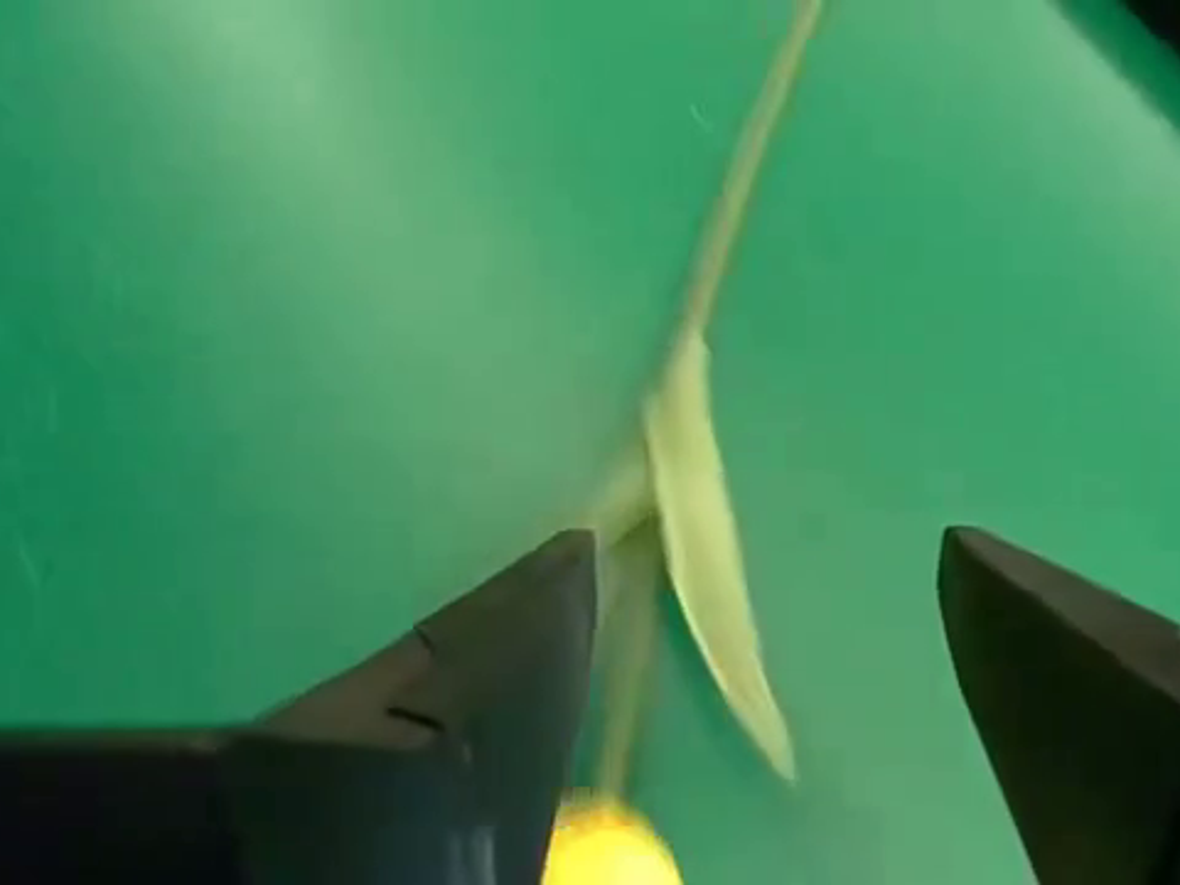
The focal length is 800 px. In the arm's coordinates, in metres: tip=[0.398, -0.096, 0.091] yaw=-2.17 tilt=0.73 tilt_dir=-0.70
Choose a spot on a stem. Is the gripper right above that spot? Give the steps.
Stem: pixel (751, 642)
Where the gripper would land: (691, 648)
Gap right in the image: about 0.015 m
Gap up in the image: about 0.002 m
Image right, in the arm's axes = (cos(yaw), sin(yaw)) = (cos(-2.17), sin(-2.17)) = (-0.564, -0.826)
Image up, in the arm's axes = (-sin(yaw), cos(yaw)) = (0.826, -0.564)
Move = gap right * image right + gap up * image up = 0.015 * (-0.564, -0.826) + 0.002 * (0.826, -0.564) = (-0.007, -0.014) m
Goal = tip + move = (0.398, -0.096) + (-0.007, -0.014) = (0.391, -0.110) m
Length of the move = sqrt((-0.007)^2 + (-0.014)^2) = 0.016 m
Lined up (within 0.02 m)? 0.016 < 0.02, so yes
